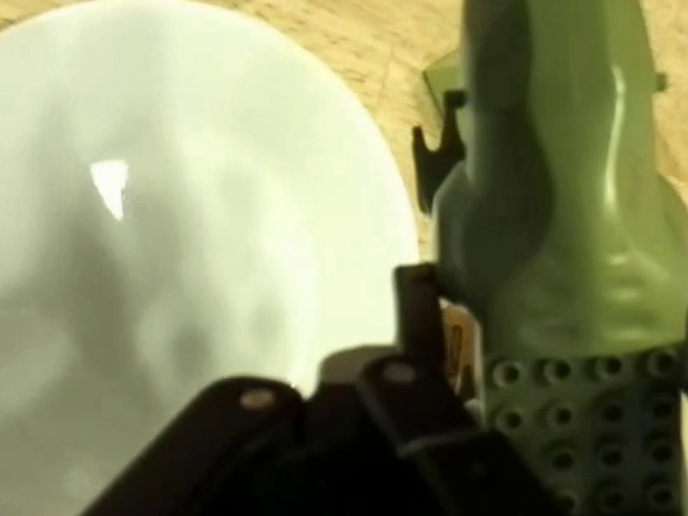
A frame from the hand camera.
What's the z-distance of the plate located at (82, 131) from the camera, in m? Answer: Roughly 0.255 m.
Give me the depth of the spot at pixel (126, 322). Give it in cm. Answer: Roughly 27.3 cm.
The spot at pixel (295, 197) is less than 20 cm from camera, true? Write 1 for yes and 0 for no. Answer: 0
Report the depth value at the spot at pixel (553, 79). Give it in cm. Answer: Roughly 13.9 cm.
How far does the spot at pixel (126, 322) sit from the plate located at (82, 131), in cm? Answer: Roughly 5.6 cm.
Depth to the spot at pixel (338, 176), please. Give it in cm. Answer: Roughly 30.0 cm.
